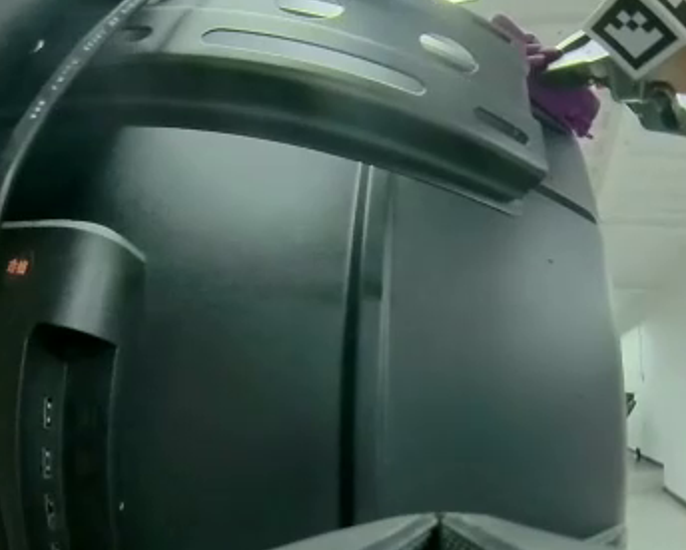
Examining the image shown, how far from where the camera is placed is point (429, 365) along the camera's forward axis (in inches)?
6.24

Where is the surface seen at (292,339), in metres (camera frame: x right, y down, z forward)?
(-0.026, 0.031, 0.152)

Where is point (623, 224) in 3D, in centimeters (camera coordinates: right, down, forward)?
(233.0, -62.2, 196.9)

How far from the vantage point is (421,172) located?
12.1 cm

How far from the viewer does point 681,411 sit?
165.8 cm

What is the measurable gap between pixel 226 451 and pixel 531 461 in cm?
18.4

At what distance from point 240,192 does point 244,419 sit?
12.2 cm

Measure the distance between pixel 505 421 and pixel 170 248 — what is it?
217 millimetres

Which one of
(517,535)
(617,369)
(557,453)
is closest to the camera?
(517,535)

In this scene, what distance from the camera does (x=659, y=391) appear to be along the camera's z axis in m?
2.104

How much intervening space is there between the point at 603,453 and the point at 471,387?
0.153 meters

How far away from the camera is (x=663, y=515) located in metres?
1.108

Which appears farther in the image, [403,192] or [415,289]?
[403,192]

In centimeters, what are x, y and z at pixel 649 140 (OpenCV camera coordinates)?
(183.1, -105.6, 134.0)

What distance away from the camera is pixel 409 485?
0.422 ft

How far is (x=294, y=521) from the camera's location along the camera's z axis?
0.377 ft

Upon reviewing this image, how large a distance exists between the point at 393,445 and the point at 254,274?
115mm

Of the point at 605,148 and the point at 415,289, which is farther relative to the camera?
the point at 605,148

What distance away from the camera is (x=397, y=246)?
0.185 meters

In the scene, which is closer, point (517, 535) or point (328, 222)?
point (517, 535)

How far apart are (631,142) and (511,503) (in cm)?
238.2

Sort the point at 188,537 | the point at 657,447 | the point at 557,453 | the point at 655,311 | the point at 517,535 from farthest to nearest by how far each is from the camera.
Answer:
the point at 655,311 → the point at 657,447 → the point at 557,453 → the point at 188,537 → the point at 517,535

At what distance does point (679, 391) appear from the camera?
177.2 cm
